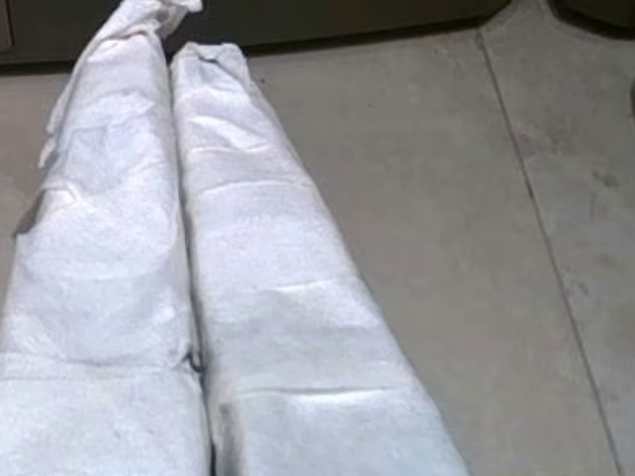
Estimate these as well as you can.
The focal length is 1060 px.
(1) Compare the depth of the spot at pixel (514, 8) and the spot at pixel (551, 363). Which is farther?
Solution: the spot at pixel (514, 8)
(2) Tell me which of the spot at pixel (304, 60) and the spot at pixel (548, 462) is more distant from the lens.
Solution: the spot at pixel (304, 60)
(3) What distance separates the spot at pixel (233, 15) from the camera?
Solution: 35.0 inches
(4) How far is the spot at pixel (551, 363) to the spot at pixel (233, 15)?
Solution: 14.3 inches
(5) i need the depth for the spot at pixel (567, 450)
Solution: 31.6 inches
